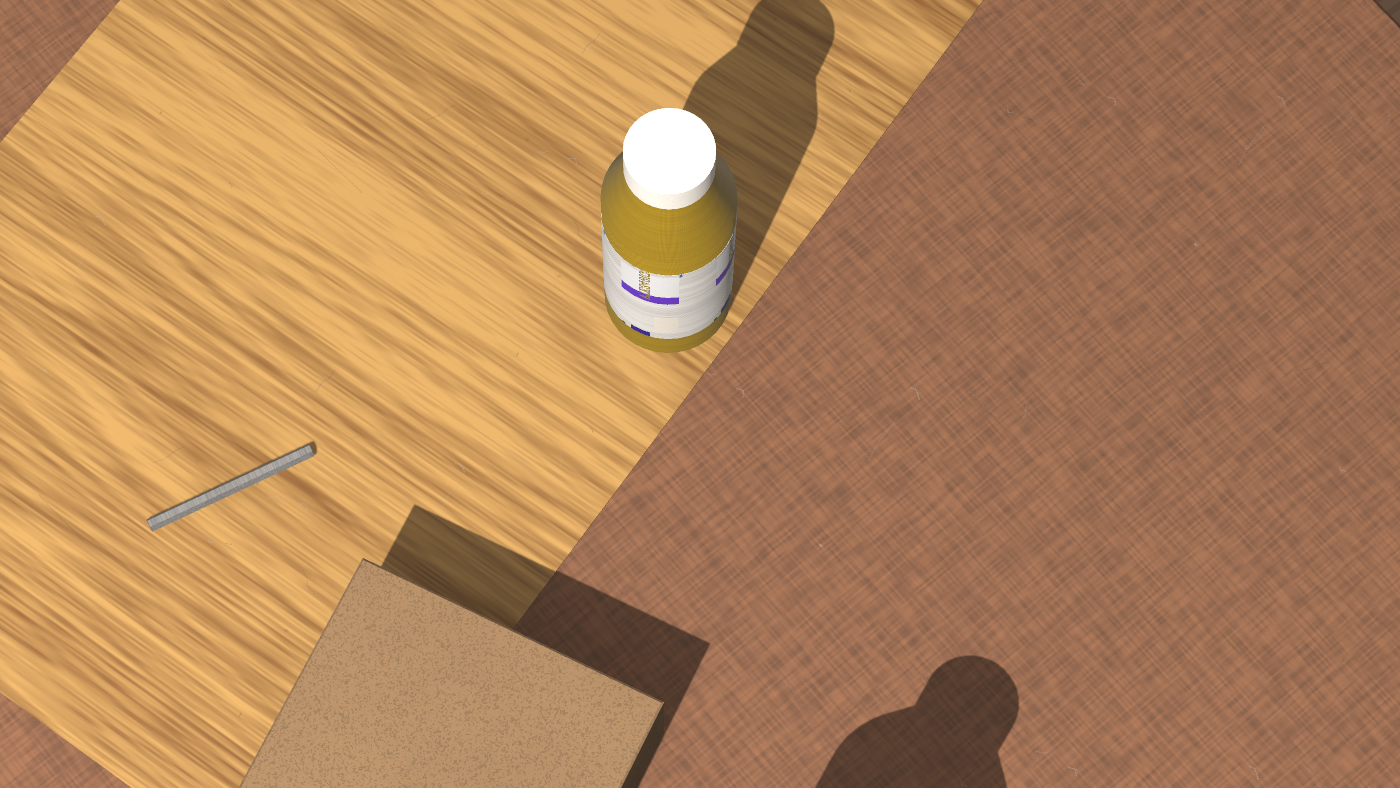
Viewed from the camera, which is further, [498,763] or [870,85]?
[870,85]

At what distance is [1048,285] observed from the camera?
3.975 ft

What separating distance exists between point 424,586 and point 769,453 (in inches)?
5.11

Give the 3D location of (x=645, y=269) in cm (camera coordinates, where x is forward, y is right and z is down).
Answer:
(112.5, -1.8, -4.1)

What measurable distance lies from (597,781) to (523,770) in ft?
0.080

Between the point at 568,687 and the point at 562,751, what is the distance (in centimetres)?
2.2

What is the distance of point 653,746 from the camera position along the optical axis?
1.141m

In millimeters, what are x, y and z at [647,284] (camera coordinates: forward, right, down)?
(1138, -18, -37)

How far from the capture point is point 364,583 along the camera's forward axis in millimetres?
1121

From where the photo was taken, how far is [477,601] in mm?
1170

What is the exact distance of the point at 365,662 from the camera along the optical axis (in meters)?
1.113

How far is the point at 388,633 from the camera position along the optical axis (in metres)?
1.116

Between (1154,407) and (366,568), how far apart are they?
28.7 centimetres

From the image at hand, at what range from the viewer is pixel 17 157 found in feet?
4.007

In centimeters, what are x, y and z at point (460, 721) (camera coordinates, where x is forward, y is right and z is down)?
(110.7, -7.8, 10.7)

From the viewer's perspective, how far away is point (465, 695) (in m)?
1.109

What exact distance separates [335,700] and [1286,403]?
1.159 feet

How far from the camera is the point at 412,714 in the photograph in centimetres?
110.7

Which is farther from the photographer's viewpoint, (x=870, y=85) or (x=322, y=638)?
(x=870, y=85)

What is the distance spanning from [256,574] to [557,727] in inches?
5.29

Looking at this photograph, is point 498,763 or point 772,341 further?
point 772,341
